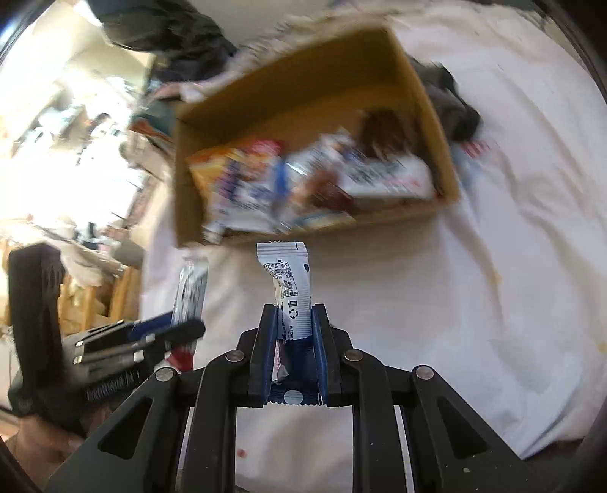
- What's the depth of the spot at pixel x=153, y=210 in this frame? Measure in inches. Roughly is fine. Number only.
= 71
- what is distance of the spot at pixel x=138, y=233 to the camera
Measure in inches. Roughly is fine. Number only.
= 71
- which one is more distant the spot at pixel x=423, y=263 or the spot at pixel x=173, y=153
= spot at pixel x=173, y=153
- I want to know how far the spot at pixel x=460, y=277 is from the camera. Measure in inches. Roughly is fine. Number only.
= 6
- Let me check the distance from the spot at pixel x=173, y=153 to the spot at pixel x=312, y=143. Measure in inches. Roughly is fine. Number only.
= 7
- closest to cam between the spot at pixel x=312, y=143 and the spot at pixel x=118, y=124?
= spot at pixel x=312, y=143
